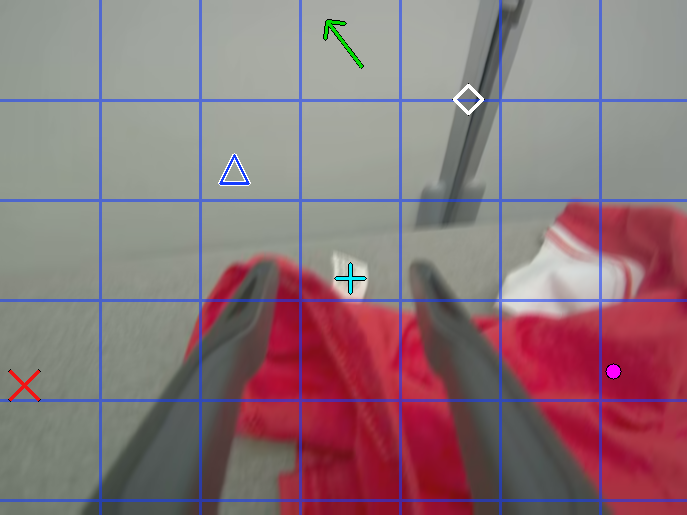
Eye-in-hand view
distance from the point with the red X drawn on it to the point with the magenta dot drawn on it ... 31.4cm.
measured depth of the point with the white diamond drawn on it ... 46.6cm.
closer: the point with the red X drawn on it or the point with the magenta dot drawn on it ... The point with the magenta dot drawn on it.
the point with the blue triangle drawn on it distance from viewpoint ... 50.5cm.
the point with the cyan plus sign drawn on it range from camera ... 26.5cm.
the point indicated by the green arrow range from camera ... 39.1cm.
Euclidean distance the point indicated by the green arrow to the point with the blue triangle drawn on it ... 23.1cm.
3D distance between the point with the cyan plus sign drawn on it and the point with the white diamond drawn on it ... 34.9cm.
